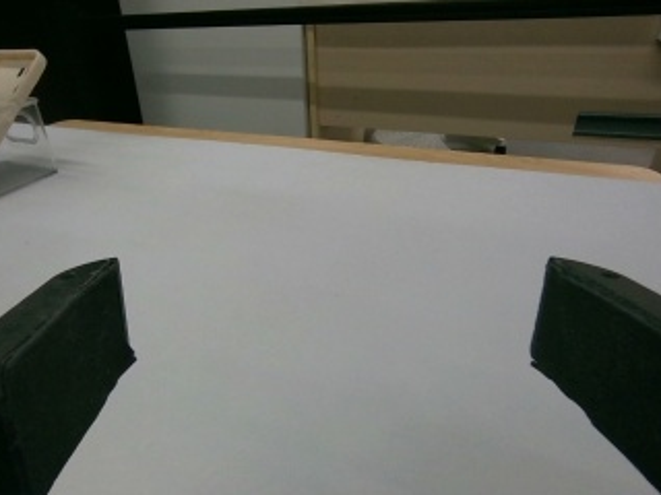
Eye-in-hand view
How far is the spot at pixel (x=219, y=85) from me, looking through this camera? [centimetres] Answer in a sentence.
The estimated depth of the spot at pixel (x=219, y=85) from the camera is 161.8 cm.
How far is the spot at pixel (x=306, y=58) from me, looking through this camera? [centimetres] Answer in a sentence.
The estimated depth of the spot at pixel (x=306, y=58) from the camera is 148.1 cm.
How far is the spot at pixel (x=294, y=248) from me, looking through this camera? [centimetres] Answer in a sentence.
The estimated depth of the spot at pixel (x=294, y=248) from the camera is 30.2 cm.
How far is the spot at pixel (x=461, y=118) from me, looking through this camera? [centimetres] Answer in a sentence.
The estimated depth of the spot at pixel (x=461, y=118) from the camera is 143.0 cm.
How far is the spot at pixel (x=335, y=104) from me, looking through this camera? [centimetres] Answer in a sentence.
The estimated depth of the spot at pixel (x=335, y=104) from the camera is 154.5 cm.
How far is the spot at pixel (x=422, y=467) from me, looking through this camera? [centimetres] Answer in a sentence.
The estimated depth of the spot at pixel (x=422, y=467) from the camera is 16.9 cm.
